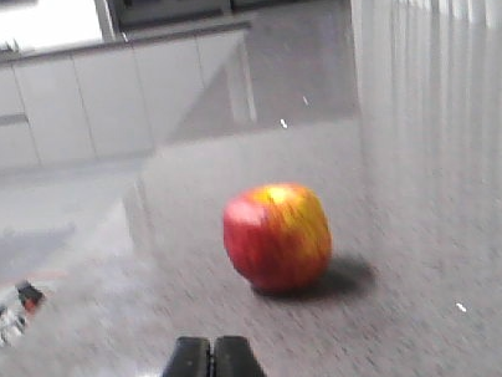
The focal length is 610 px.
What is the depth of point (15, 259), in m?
2.983
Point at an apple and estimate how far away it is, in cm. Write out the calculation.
Location: (278, 240)
Endpoints: (264, 185), (290, 291)
Apparent size = √((290 − 264)² + (291 − 185)²) = 109 px
Physical size ≈ 7.4 cm
Distance from the camera = focal length × physical size / apparent size = 610 × 7.4 / 109 = 41.4 cm
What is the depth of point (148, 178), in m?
0.735
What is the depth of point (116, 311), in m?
0.423
